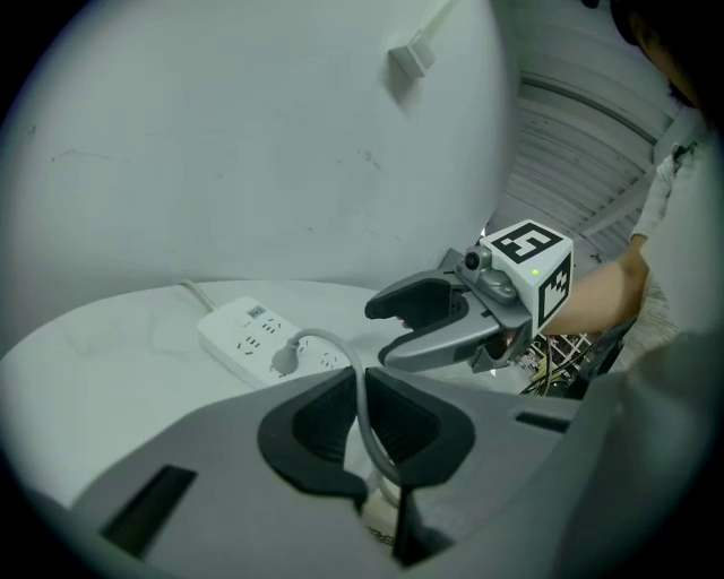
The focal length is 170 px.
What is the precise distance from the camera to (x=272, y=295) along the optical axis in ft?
1.00

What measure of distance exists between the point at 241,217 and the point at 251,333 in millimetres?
192

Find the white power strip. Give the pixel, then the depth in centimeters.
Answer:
(243, 331), 17.2 centimeters

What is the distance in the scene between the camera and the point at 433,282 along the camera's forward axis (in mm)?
179

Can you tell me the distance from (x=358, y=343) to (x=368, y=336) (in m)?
0.04

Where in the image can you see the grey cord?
(329,336)

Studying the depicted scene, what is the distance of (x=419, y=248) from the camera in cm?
75.0

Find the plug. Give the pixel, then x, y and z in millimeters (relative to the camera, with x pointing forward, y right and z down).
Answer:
(284,361), at (164, -83, 79)

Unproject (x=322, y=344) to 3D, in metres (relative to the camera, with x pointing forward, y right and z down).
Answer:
(0.214, -0.051, 0.075)

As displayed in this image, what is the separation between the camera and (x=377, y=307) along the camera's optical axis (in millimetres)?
180

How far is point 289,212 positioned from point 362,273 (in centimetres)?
31.8

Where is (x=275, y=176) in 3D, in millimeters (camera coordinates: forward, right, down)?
(235, -143, -182)

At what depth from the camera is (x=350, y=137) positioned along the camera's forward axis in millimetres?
267

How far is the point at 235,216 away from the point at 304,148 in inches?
6.37

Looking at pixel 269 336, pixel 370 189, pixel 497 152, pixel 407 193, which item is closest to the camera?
pixel 269 336

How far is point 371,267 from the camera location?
0.58 meters

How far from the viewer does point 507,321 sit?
10.5cm

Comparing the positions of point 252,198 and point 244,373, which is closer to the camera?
point 244,373

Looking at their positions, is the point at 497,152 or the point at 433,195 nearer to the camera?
the point at 433,195

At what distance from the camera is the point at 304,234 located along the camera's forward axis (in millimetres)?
339
